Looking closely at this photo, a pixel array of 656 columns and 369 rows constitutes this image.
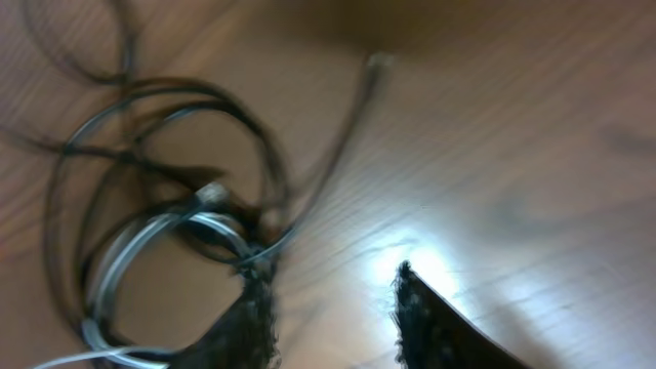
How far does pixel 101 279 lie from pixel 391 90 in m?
0.288

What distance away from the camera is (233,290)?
263 millimetres

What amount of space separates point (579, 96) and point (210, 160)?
231 mm

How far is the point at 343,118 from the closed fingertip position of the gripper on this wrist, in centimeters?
13.9

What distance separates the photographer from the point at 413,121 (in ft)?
0.664

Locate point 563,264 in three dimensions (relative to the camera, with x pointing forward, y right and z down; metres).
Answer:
(0.206, 0.149, 0.051)

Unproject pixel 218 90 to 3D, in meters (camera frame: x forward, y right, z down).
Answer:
(0.222, -0.071, -0.062)

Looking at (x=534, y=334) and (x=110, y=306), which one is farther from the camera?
(x=110, y=306)

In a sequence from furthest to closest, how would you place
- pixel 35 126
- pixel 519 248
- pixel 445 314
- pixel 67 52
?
pixel 35 126 → pixel 67 52 → pixel 519 248 → pixel 445 314

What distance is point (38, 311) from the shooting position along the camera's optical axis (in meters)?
0.315

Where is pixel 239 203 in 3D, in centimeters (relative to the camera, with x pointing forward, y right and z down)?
(24.1, -6.2, 1.5)

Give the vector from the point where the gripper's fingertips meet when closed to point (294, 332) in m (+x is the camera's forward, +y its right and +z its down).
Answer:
(0.167, -0.024, 0.083)

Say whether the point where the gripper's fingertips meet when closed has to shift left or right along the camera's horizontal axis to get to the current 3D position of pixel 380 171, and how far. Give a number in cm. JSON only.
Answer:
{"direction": "right", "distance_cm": 3.6}

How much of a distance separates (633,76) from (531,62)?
0.051m

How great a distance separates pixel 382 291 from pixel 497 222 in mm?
90

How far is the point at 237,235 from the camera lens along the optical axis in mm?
248

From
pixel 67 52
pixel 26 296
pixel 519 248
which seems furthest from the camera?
pixel 26 296

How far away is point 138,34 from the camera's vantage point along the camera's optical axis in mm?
223

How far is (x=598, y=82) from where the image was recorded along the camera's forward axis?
17.8 centimetres

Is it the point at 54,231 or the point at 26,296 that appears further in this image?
the point at 26,296

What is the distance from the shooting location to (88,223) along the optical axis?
27.5cm

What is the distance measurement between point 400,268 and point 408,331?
0.149 metres

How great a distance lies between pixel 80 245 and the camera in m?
0.283

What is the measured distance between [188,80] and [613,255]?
11.48 inches

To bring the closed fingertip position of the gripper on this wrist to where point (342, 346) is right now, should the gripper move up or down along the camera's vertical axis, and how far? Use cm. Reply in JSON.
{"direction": "down", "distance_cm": 9.2}

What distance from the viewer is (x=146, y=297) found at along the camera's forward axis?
28.3 cm

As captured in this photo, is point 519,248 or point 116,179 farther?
point 116,179
